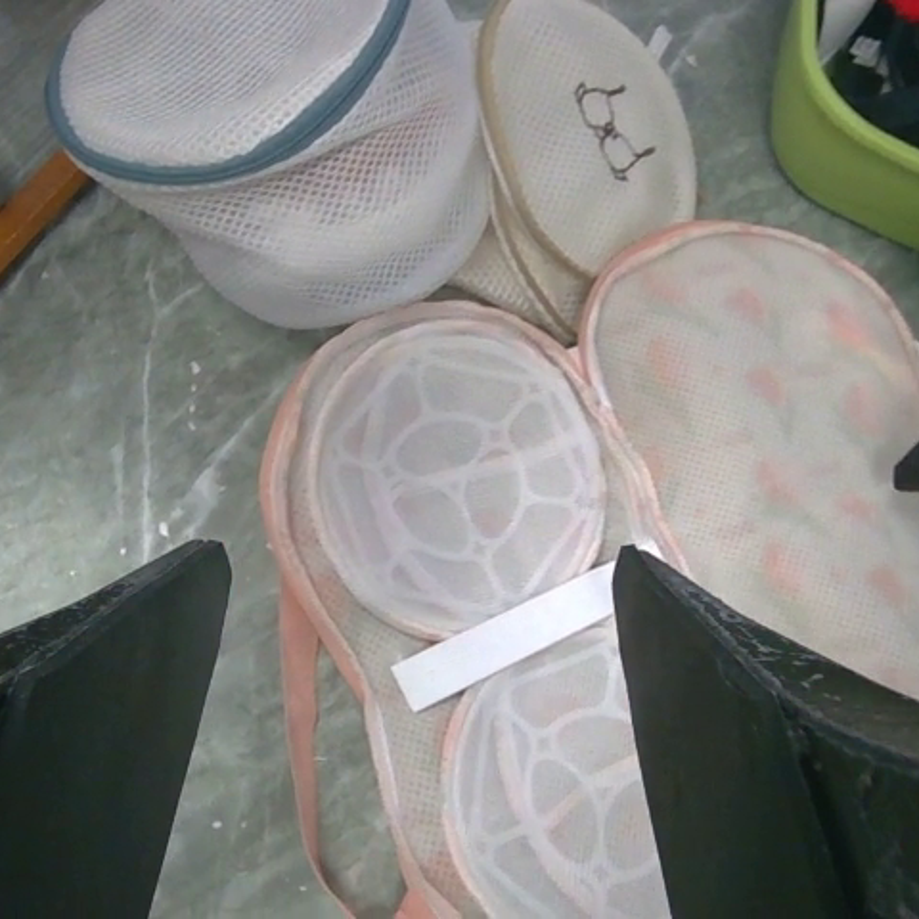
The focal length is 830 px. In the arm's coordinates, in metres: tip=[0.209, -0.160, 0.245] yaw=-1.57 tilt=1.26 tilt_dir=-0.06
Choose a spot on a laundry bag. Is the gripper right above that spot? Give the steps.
Laundry bag: pixel (267, 115)
Going straight down, the gripper lands at: (347, 692)
Offset right in the image ≈ -0.048 m
Offset up in the image ≈ 0.194 m
Image right, in the arm's axes = (cos(yaw), sin(yaw)) = (cos(-1.57), sin(-1.57)) = (0.001, -1.000)
Image up, in the arm's axes = (-sin(yaw), cos(yaw)) = (1.000, 0.001)
Move = offset right × image right + offset up × image up = -0.048 × (0.001, -1.000) + 0.194 × (1.000, 0.001) = (0.194, 0.048) m
New position = tip + move = (0.209, -0.160) + (0.194, 0.048) = (0.403, -0.112) m
Length of the move = √(0.194² + 0.048²) = 0.200 m
Lined up (within 0.02 m)? 0.200 ≥ 0.02, so no
